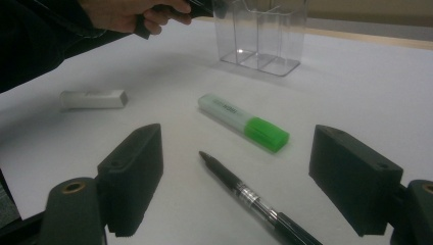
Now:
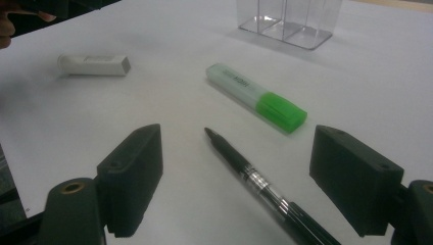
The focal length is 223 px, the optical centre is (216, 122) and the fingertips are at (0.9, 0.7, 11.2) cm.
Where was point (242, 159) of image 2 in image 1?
[234, 177]
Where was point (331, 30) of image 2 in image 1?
[298, 59]
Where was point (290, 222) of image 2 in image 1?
[279, 230]
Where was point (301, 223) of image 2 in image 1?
[289, 229]
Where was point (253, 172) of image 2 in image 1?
[244, 187]
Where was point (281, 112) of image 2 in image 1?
[266, 134]
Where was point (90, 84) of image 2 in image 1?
[90, 116]
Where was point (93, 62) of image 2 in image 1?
[93, 97]
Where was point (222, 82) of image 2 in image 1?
[212, 110]
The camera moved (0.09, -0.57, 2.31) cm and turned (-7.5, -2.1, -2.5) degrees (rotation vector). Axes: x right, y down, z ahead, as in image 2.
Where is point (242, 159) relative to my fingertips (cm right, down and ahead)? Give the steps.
Match in image 1: (234, 177)
Lens distortion: small
Corrected for the turn = (234, 177) rotated by (7.5, 2.1, 2.5) degrees = (240, 148)
Shift in y = 148 − 159 = -11 px
Pixels from centre = 148 − 122 = 26 px
Depth = (focal length × move down − pixels from centre × move ahead) / shift = (223 × (-0.57) − 26 × 2.31) / (-11) = (-127.11 − 60.06) / (-11) = -187.17 / (-11) = 17.0 cm
Right of the camera = (x − centre x) × depth / focal length = (242 − 216) × 17.0 / 223 = 2.0 cm
Down from the camera = (y − centre y) × depth / focal length = (159 − 122) × 17.0 / 223 = 2.8 cm
Offset = (right, down, depth) − fingertips = (2.0, 2.8, 17.0) − (0.9, 0.7, 11.2) = (1.1, 2.1, 5.8) cm
Between the fingers? no
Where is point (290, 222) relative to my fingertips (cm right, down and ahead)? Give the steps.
Match in image 1: (279, 230)
Lens distortion: small
Corrected for the turn = (279, 230) rotated by (7.5, 2.1, 2.5) degrees = (280, 199)
Shift in y = 199 − 222 = -23 px
Pixels from centre = 199 − 122 = 77 px
Depth = (focal length × move down − pixels from centre × move ahead) / shift = (223 × (-0.57) − 77 × 2.31) / (-23) = (-127.11 − 177.87) / (-23) = -304.98 / (-23) = 13.3 cm
Right of the camera = (x − centre x) × depth / focal length = (290 − 216) × 13.3 / 223 = 4.4 cm
Down from the camera = (y − centre y) × depth / focal length = (222 − 122) × 13.3 / 223 = 6.0 cm
Offset = (right, down, depth) − fingertips = (4.4, 6.0, 13.3) − (0.9, 0.7, 11.2) = (3.5, 5.3, 2.1) cm
Between the fingers? no
